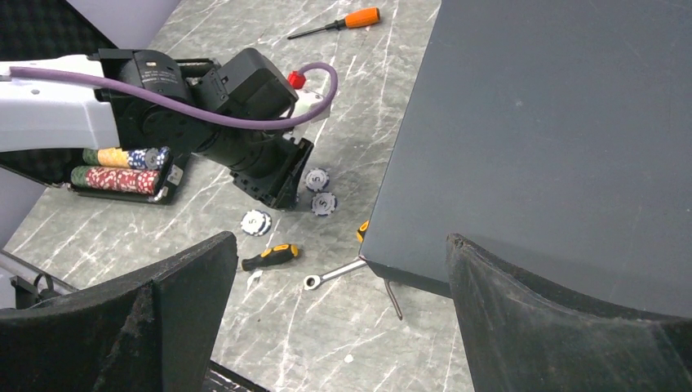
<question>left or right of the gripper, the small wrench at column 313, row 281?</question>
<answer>Left.</answer>
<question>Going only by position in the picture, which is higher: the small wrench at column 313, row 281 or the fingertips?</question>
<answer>The fingertips.</answer>
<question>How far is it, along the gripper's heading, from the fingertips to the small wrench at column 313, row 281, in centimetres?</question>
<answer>14.2 centimeters.</answer>
